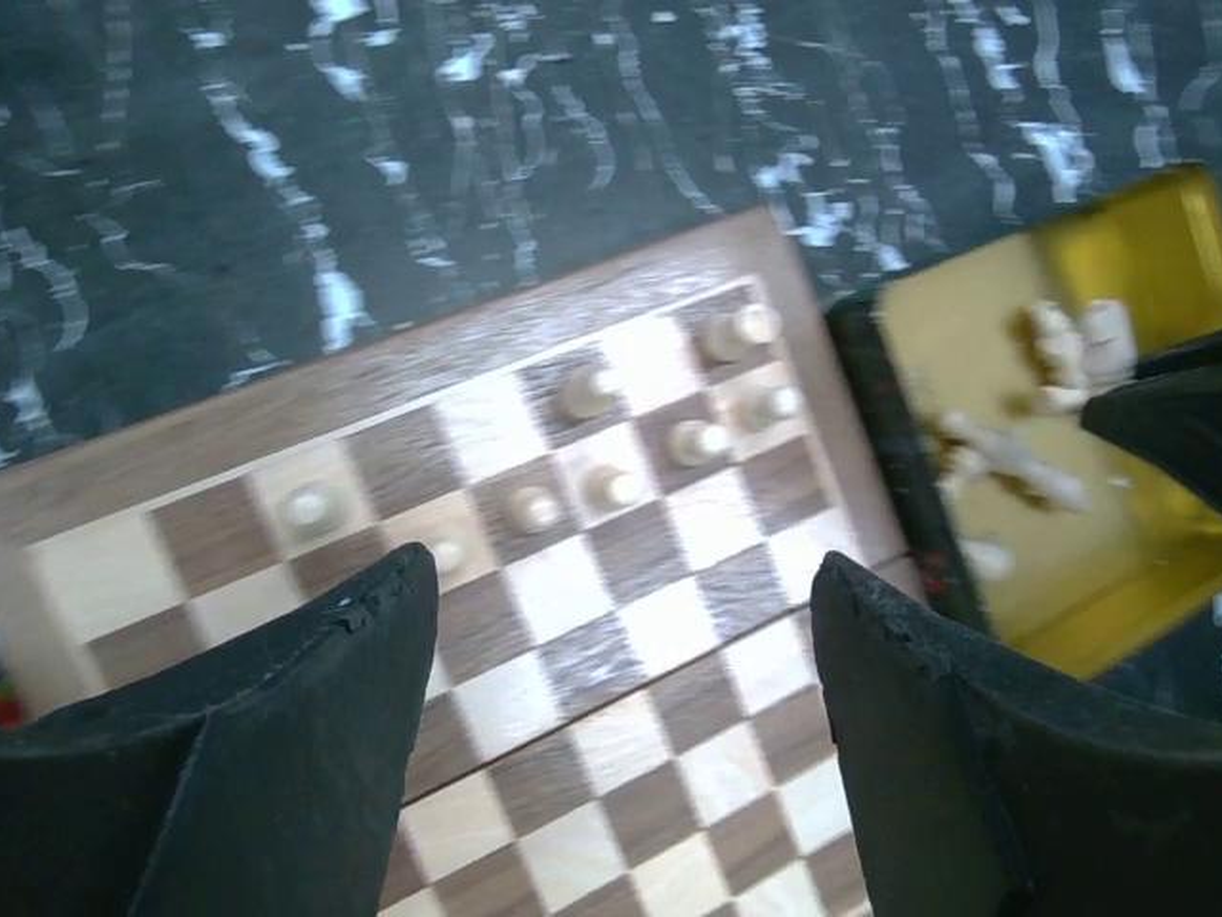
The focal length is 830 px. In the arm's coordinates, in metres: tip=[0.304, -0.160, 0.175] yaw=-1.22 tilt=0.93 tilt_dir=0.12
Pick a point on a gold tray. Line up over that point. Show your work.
Gold tray: at (1123, 568)
Going straight down, the gripper lands at: (509, 528)
Error right in the image ≈ 0.284 m
Error up in the image ≈ -0.024 m
Image right, in the arm's axes = (cos(yaw), sin(yaw)) = (cos(-1.22), sin(-1.22)) = (0.344, -0.939)
Image up, in the arm's axes = (-sin(yaw), cos(yaw)) = (0.939, 0.344)
Move = error right × image right + error up × image up = 0.284 × (0.344, -0.939) + (-0.024) × (0.939, 0.344) = (0.075, -0.275) m
Goal = tip + move = (0.304, -0.160) + (0.075, -0.275) = (0.379, -0.435) m
Length of the move = √(0.075² + (-0.275)²) = 0.285 m
Lined up to begin with (within 0.02 m)? 0.285 ≥ 0.02, so no
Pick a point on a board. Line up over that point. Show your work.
Board: at (123, 549)
Going straight down, the gripper lands at: (509, 528)
Error right in the image ≈ -0.116 m
Error up in the image ≈ -0.005 m
Image right, in the arm's axes = (cos(yaw), sin(yaw)) = (cos(-1.22), sin(-1.22)) = (0.344, -0.939)
Image up, in the arm's axes = (-sin(yaw), cos(yaw)) = (0.939, 0.344)
Move = error right × image right + error up × image up = -0.116 × (0.344, -0.939) + (-0.005) × (0.939, 0.344) = (-0.045, 0.107) m
Goal = tip + move = (0.304, -0.160) + (-0.045, 0.107) = (0.259, -0.053) m
Length of the move = √((-0.045)² + 0.107²) = 0.116 m
Lined up to begin with (within 0.02 m)? 0.116 ≥ 0.02, so no
